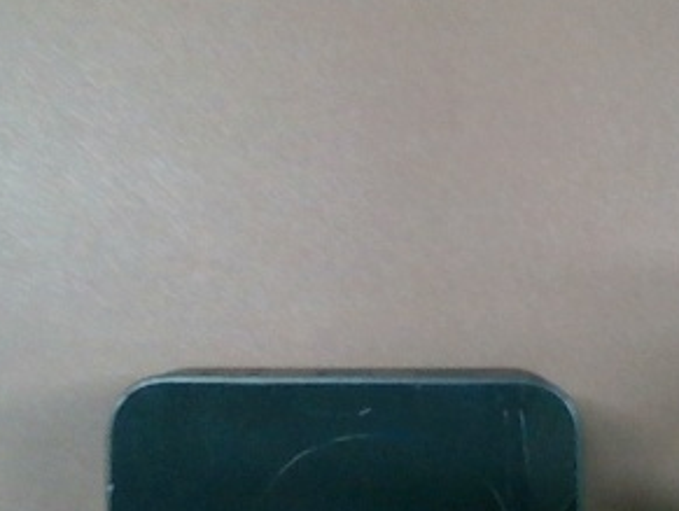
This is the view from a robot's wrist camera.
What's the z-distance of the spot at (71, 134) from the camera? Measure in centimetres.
~17.7 centimeters
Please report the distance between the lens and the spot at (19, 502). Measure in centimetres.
~16.9 centimeters
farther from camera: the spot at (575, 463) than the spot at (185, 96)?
No
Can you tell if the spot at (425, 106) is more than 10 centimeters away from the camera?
Yes
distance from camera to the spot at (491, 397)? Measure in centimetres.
~13.5 centimeters
